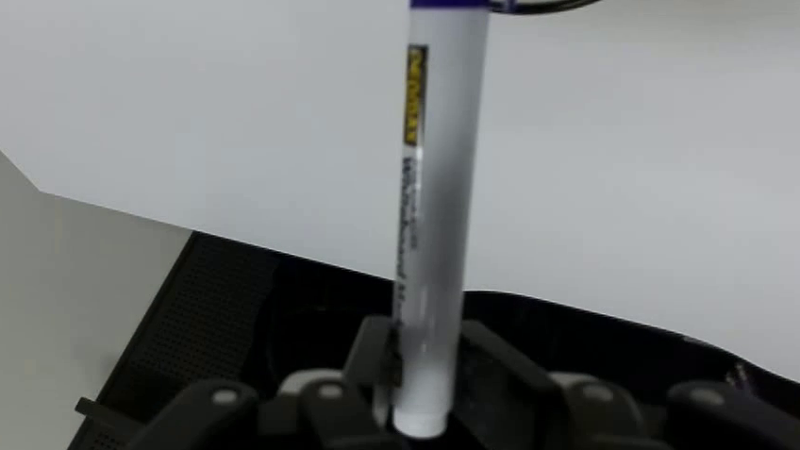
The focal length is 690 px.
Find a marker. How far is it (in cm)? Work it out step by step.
Pixel: (442, 162)
Edges: (401, 183), (471, 189)
Span in the image = √((471 - 401)² + (189 - 183)²) = 70 px
Physical span ≈ 1.4 cm
Depth = focal length · physical span / span in the image = 690 · 1.4 / 70 = 13.8 cm
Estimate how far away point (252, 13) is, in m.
0.381
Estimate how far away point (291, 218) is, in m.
0.575
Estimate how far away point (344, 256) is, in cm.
59.2
